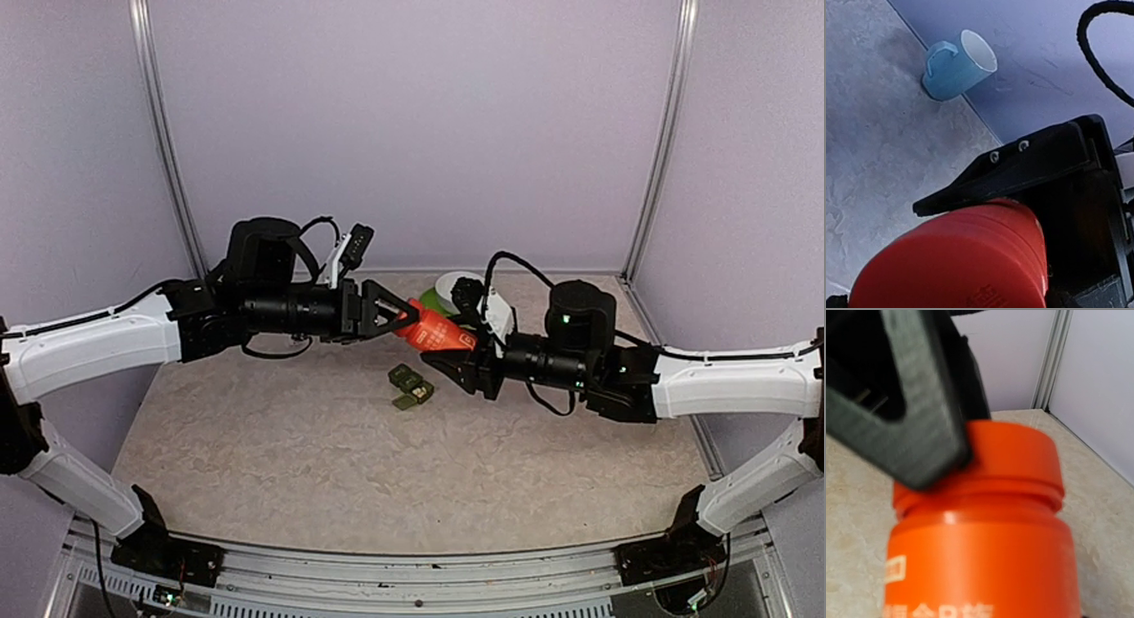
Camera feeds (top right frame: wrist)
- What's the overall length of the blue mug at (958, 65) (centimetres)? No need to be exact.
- The longest visible dimension of the blue mug at (958, 65) is 13 centimetres.
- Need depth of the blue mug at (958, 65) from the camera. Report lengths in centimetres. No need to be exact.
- The depth of the blue mug at (958, 65) is 56 centimetres.
